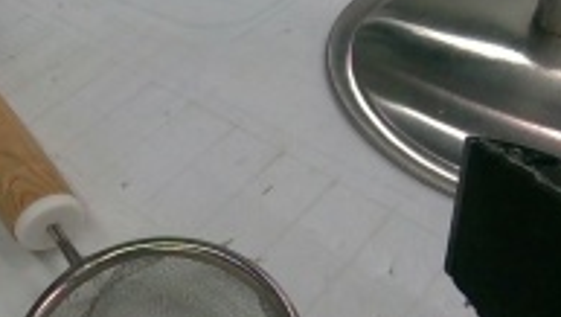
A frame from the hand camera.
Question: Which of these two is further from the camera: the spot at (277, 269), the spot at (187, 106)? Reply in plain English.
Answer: It's the spot at (187, 106).

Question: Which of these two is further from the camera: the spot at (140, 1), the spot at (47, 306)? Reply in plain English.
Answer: It's the spot at (140, 1).

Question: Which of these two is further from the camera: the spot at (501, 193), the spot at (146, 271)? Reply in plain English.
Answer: It's the spot at (146, 271).

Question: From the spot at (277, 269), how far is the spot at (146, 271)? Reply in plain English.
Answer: It comes to 3.6 centimetres.

